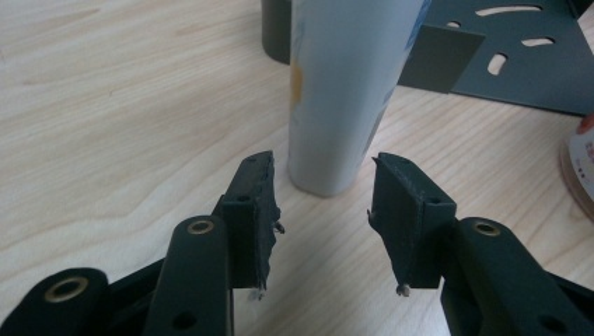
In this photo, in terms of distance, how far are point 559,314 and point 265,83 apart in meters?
0.16

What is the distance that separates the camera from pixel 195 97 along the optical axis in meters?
0.17

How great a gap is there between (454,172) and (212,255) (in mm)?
135

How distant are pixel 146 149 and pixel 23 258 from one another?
0.07 metres

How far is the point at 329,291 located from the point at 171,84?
0.14 meters

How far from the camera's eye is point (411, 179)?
3.30 inches

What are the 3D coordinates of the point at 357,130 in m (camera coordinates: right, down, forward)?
(0.018, -0.011, 0.092)

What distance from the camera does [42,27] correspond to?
199mm

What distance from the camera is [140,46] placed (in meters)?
0.19

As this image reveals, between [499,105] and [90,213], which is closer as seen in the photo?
[90,213]

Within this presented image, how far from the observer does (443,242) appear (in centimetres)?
7.5

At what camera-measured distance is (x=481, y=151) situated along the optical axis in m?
0.16

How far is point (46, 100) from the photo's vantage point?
0.17 metres

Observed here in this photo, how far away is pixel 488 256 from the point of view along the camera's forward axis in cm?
6.0

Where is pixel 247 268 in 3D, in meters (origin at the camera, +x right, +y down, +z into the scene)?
(-0.013, 0.025, 0.077)

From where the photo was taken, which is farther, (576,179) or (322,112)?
(576,179)

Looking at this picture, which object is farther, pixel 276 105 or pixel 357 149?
pixel 276 105
